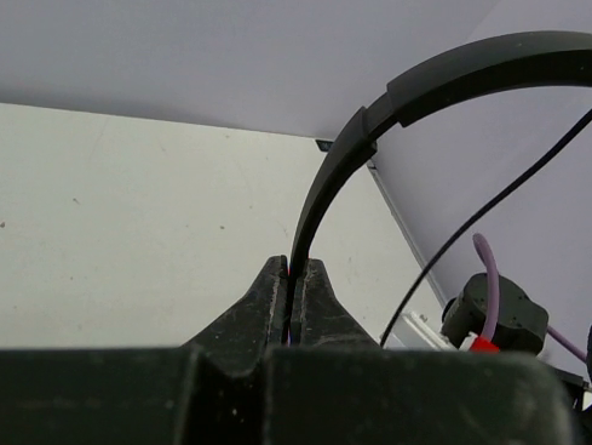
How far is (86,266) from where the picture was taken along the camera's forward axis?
0.598 meters

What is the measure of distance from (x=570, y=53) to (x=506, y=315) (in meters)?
0.302

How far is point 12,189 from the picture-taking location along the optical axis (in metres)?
0.610

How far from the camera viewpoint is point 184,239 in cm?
69.1

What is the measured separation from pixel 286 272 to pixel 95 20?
2.083 feet

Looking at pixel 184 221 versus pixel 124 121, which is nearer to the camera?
pixel 184 221

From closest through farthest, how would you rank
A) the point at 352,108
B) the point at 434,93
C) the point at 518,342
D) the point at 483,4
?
1. the point at 434,93
2. the point at 518,342
3. the point at 483,4
4. the point at 352,108

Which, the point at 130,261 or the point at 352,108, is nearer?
the point at 130,261

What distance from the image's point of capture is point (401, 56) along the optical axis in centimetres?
88.3

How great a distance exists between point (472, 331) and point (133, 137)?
1.957 ft

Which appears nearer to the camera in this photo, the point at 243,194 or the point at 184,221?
the point at 184,221

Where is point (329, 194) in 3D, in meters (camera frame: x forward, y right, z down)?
(0.116, 0.008, -0.007)

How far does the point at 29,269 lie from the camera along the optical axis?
1.844 feet

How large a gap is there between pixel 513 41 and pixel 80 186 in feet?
2.153

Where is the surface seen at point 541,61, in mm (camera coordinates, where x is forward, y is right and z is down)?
(90, 48, -32)

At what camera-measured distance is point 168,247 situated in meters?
0.670

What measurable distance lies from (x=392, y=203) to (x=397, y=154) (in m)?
0.112

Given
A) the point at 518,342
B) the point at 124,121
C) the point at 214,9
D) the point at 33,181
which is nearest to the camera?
the point at 518,342

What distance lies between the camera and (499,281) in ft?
1.246

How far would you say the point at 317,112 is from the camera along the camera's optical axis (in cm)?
93.6

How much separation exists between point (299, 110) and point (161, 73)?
27.9cm

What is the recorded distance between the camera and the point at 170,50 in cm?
71.0

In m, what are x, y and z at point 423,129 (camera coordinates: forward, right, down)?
(0.987, 0.268, -0.196)
